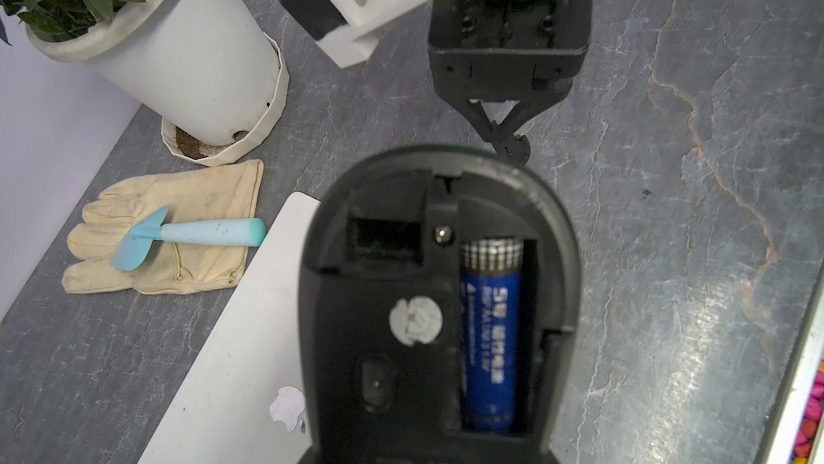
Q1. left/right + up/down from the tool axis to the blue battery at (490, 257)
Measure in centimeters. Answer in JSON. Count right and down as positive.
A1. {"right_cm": 1.4, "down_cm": -6.2}

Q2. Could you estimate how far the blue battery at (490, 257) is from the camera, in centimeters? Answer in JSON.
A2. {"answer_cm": 6.4}

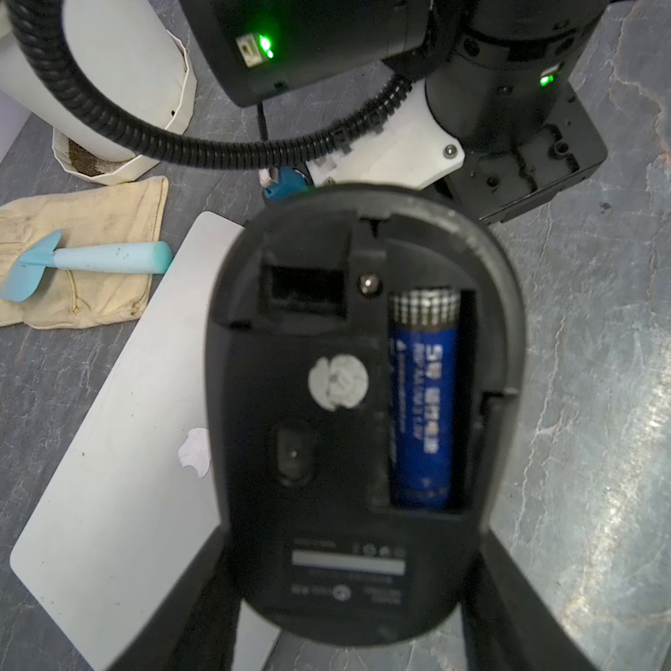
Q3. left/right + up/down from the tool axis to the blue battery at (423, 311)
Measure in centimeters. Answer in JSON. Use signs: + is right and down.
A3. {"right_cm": 1.4, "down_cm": -6.2}

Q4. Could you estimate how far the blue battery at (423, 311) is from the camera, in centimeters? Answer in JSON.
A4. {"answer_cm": 6.4}

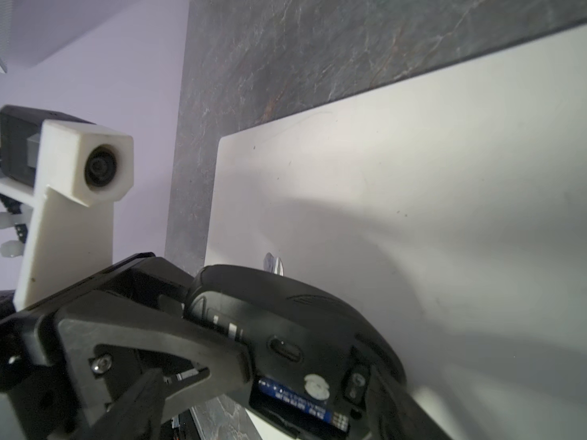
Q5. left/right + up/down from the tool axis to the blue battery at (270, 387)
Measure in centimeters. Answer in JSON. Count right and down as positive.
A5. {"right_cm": 0.2, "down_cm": 1.2}

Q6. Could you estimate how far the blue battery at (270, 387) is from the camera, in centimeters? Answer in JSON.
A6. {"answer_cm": 10.8}

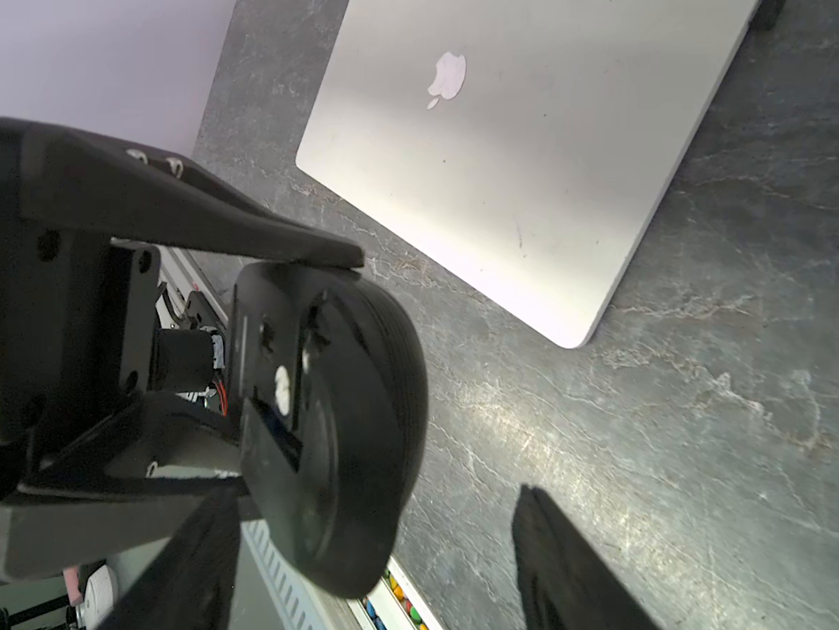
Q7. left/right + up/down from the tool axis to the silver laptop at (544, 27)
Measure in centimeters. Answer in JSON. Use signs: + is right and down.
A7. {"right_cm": 9.6, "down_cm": -7.3}

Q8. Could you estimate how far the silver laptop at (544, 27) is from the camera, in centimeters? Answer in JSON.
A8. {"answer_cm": 27.1}

